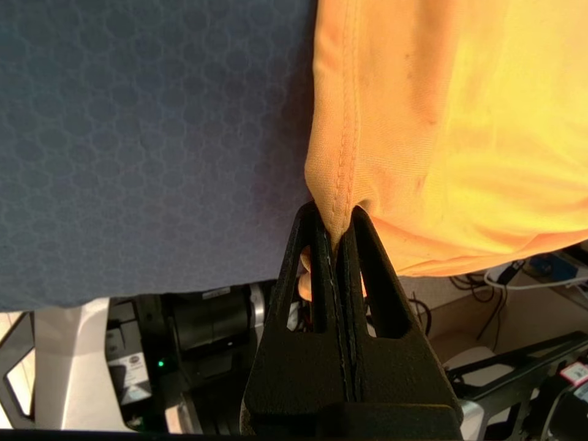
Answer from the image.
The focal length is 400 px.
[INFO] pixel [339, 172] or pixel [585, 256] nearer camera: Pixel [339, 172].
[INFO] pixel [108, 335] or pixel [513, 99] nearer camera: Pixel [513, 99].
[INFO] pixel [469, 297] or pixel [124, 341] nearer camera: Pixel [124, 341].
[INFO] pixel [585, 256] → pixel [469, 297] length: 365 mm.
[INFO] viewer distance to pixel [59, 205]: 118 mm.
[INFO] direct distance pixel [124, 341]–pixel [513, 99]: 572 mm.
